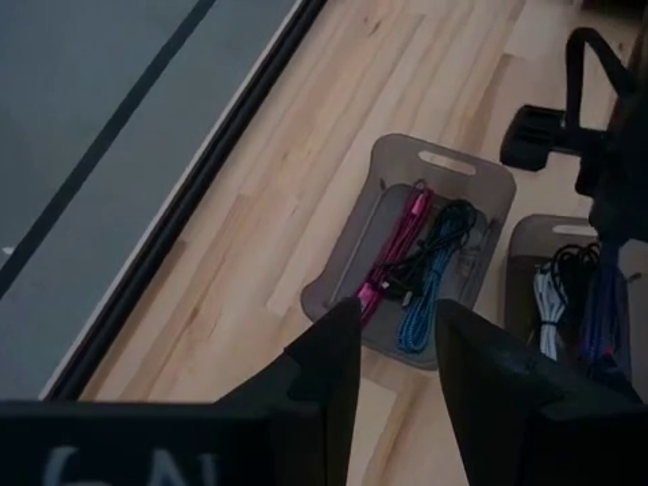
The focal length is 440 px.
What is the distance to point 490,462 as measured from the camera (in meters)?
0.072

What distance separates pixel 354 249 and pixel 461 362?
387 mm

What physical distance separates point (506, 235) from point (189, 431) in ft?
1.518

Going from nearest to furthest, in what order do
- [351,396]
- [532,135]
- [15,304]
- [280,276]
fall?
1. [351,396]
2. [532,135]
3. [280,276]
4. [15,304]

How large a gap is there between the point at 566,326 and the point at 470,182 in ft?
0.535

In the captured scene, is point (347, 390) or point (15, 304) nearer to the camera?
point (347, 390)

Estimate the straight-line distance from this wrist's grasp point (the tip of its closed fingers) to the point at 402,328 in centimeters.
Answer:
32.4

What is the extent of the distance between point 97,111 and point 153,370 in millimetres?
1698

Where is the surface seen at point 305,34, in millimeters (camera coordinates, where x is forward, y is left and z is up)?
(591, 23, 280)

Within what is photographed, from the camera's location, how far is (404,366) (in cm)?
42.4

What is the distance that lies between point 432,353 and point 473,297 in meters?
0.070

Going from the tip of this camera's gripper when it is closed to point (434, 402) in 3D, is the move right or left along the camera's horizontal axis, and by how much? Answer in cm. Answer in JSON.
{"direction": "right", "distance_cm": 8.5}

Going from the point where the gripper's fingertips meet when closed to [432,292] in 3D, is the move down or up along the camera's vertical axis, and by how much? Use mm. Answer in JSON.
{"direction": "down", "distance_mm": 29}

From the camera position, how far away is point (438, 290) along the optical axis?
43.1cm

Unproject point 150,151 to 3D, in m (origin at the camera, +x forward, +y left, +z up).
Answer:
(1.730, 0.655, 0.347)

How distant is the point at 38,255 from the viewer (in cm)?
165.7

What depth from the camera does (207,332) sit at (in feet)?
1.550

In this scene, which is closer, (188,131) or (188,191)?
(188,191)

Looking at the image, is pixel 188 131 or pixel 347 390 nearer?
pixel 347 390

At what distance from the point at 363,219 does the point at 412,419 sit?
8.23 inches

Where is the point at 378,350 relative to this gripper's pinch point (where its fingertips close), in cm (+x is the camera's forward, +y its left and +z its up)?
(32.2, -3.4, -8.6)

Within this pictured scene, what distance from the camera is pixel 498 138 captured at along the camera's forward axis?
0.489 metres

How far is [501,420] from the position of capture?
0.067 m

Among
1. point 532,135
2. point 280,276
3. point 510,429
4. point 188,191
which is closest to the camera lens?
point 510,429

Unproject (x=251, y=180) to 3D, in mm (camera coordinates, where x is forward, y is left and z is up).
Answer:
(527, 84, 74)

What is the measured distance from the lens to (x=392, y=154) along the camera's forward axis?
43.1 cm

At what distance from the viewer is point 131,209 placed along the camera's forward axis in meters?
1.650
